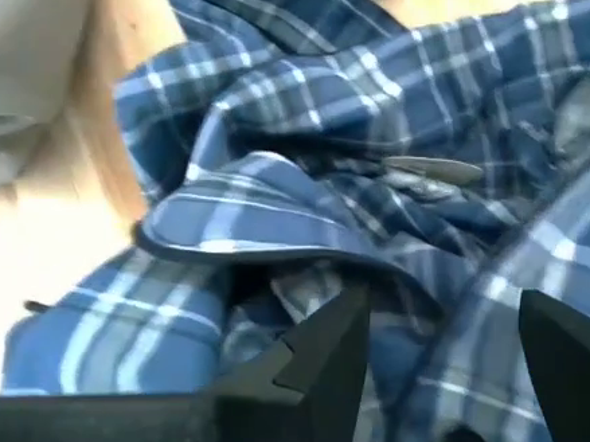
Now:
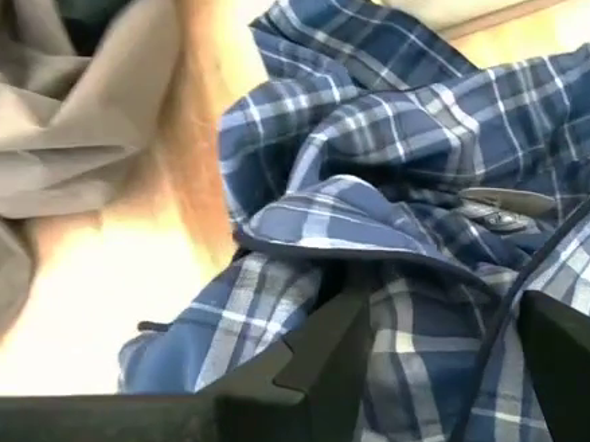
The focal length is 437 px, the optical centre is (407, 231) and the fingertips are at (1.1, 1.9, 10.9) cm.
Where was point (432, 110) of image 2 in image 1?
[351, 76]
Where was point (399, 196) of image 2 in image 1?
[322, 166]
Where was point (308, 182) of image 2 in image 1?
[213, 156]
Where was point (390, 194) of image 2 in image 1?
[313, 164]
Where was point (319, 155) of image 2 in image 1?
[222, 125]
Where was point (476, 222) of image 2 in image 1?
[400, 191]
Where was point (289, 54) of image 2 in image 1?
[202, 14]
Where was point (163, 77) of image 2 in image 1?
[70, 38]
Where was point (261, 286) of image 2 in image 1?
[149, 271]
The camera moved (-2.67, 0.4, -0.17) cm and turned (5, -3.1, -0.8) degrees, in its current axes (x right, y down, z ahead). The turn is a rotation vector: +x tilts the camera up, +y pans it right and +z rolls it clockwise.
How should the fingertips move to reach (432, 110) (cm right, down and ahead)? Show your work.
Same point in image 1: (351, 76)
Lens distortion: small
Corrected for the turn = (351, 76) rotated by (-5, 3.1, 0.8) degrees = (378, 118)
Disparity in x = 378 - 432 = -54 px
Pixels from centre = 378 - 407 = -29 px
Depth = (focal length × move right - pixels from centre × move ahead) / disparity = (437 × (-2.67) - (-29) × (-0.17)) / (-54) = (-1166.79 - 4.93) / (-54) = -1171.72 / (-54) = 21.7 cm
Right of the camera = (x - centre x) × depth / focal length = (432 - 407) × 21.7 / 437 = 1.2 cm
Down from the camera = (y - centre y) × depth / focal length = (110 - 231) × 21.7 / 437 = -6.0 cm
Offset = (right, down, depth) - fingertips = (1.2, -6.0, 21.7) - (1.1, 1.9, 10.9) = (0.1, -7.9, 10.8) cm
Would closing now pinch that exact spot? no
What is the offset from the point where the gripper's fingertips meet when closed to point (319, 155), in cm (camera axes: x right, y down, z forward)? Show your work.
Same point in image 1: (222, 125)
Lens distortion: small
Corrected for the turn = (222, 125) rotated by (-5, 3.1, 0.8) degrees = (253, 164)
Disparity in x = 253 - 319 = -66 px
Pixels from centre = 253 - 407 = -154 px
Depth = (focal length × move right - pixels from centre × move ahead) / disparity = (437 × (-2.67) - (-154) × (-0.17)) / (-66) = (-1166.79 - 26.18) / (-66) = -1192.97 / (-66) = 18.1 cm
Right of the camera = (x - centre x) × depth / focal length = (319 - 407) × 18.1 / 437 = -3.6 cm
Down from the camera = (y - centre y) × depth / focal length = (155 - 231) × 18.1 / 437 = -3.1 cm
Offset = (right, down, depth) - fingertips = (-3.6, -3.1, 18.1) - (1.1, 1.9, 10.9) = (-4.7, -5.0, 7.2) cm
Would closing now pinch that exact spot? no
